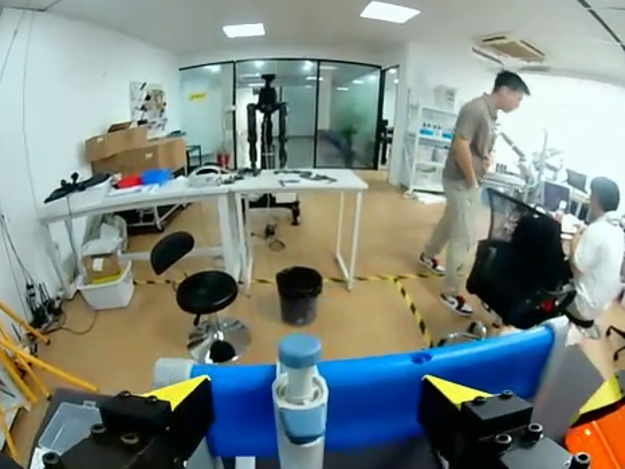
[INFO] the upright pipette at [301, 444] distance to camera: 104 millimeters
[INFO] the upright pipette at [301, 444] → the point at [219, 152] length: 5769 millimeters
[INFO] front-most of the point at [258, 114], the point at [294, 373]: the point at [294, 373]
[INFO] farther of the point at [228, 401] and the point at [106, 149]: the point at [106, 149]
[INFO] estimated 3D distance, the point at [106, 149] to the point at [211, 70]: 3413 millimeters
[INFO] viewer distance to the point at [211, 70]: 4661 millimeters
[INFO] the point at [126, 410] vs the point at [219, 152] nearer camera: the point at [126, 410]
